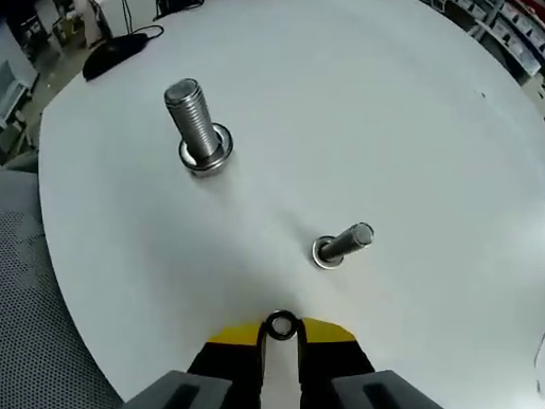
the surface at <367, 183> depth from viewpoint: 0.148 metres
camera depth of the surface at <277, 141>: 0.159 metres
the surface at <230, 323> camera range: 0.117 metres
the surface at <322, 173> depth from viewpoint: 0.150 metres
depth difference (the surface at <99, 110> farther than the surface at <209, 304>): 0.061 metres
